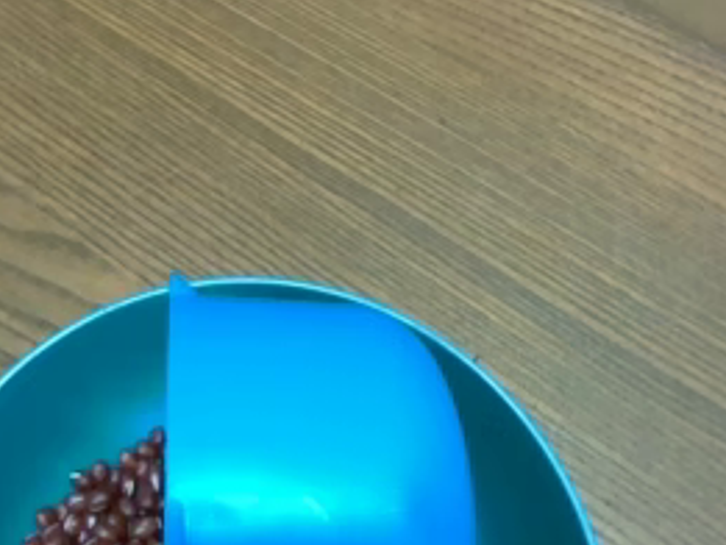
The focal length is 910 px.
- Depth of the spot at [215, 62] from the viewer? Answer in a sentence.
- The image puts the spot at [215, 62] at a depth of 40 cm.
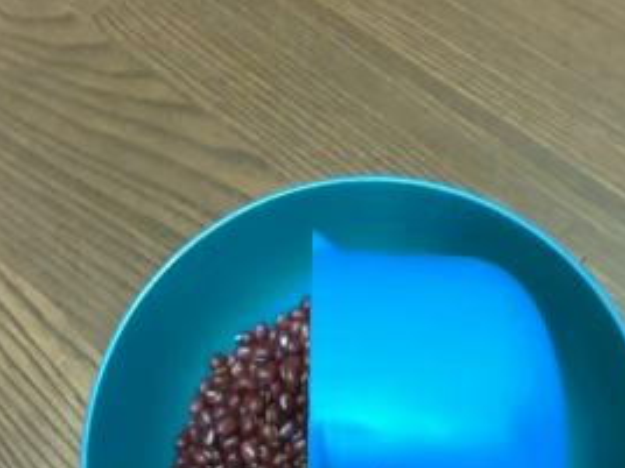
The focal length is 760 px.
- Depth of the spot at [427, 26] from the viewer? Answer in a sentence.
- The image puts the spot at [427, 26] at a depth of 40 cm.
